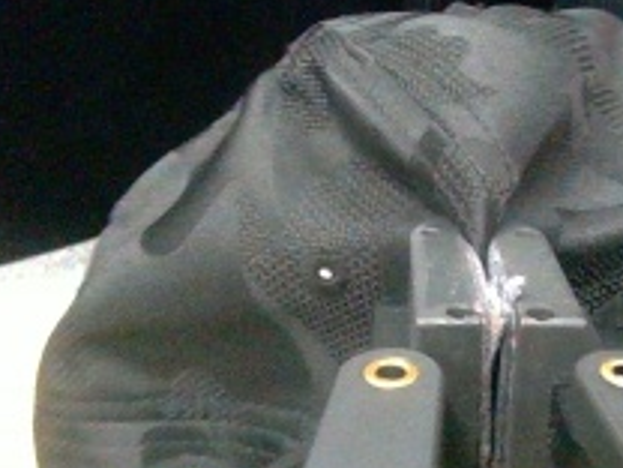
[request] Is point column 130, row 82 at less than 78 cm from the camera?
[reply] nope
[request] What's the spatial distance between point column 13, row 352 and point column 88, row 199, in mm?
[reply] 447 mm
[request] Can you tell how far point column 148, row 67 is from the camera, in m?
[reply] The camera is 1.172 m from point column 148, row 67.
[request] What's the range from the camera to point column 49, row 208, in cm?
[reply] The camera is 119.6 cm from point column 49, row 208.
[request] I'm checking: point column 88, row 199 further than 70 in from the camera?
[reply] nope
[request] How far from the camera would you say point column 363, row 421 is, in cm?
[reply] That's 6.7 cm.
